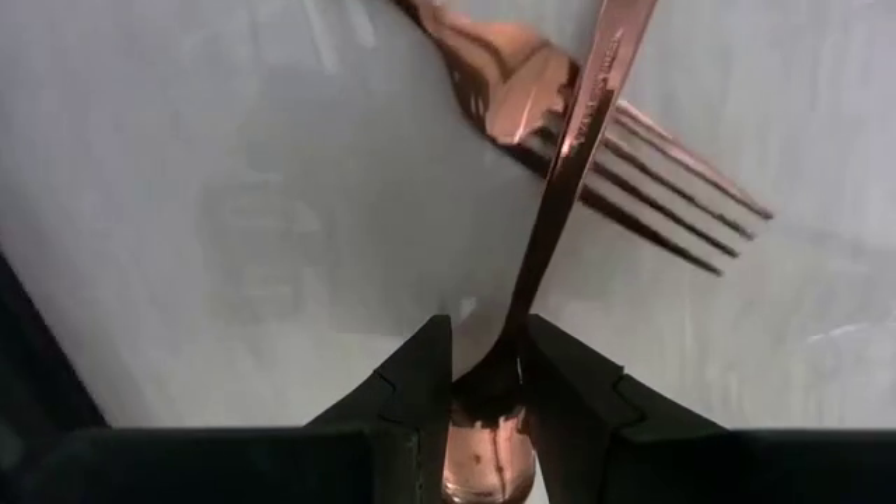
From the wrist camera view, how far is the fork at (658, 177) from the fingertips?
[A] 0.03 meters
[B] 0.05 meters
B
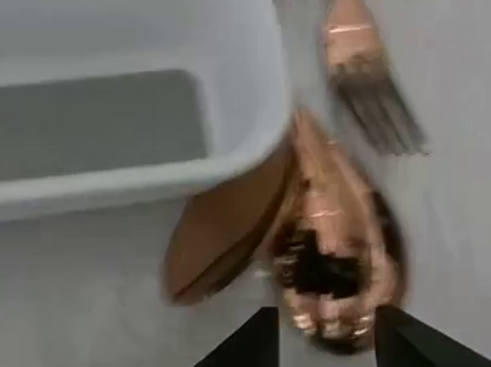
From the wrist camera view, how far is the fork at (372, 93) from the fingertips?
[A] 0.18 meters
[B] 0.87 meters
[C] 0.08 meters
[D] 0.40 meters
C
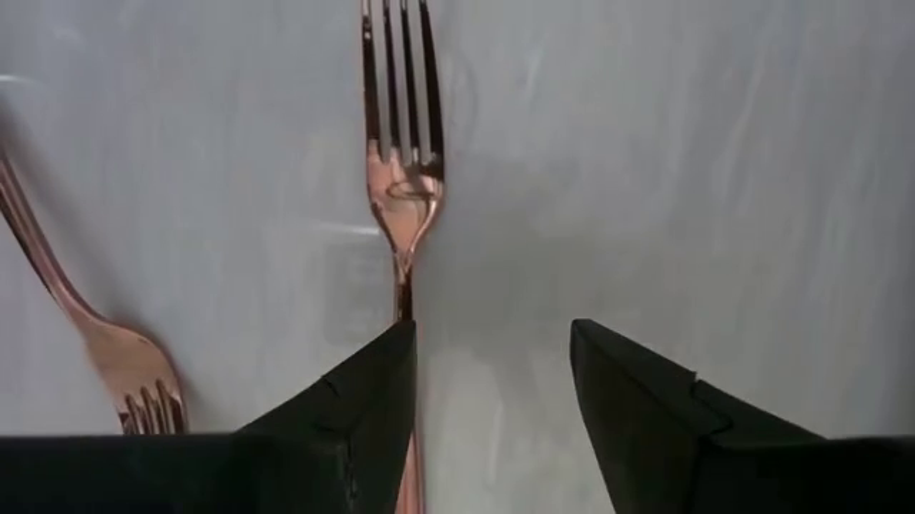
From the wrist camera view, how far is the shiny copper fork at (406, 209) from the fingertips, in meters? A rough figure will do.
0.05 meters
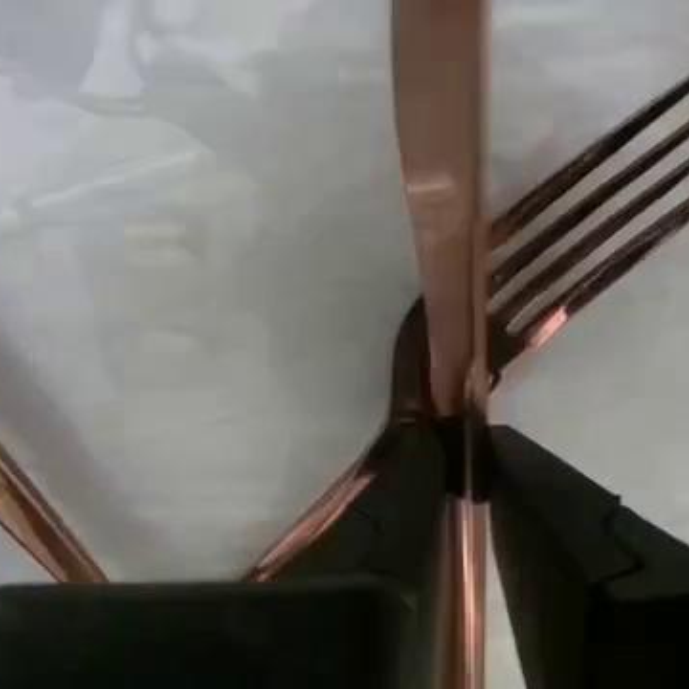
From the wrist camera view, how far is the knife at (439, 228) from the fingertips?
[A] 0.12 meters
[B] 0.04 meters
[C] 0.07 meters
B
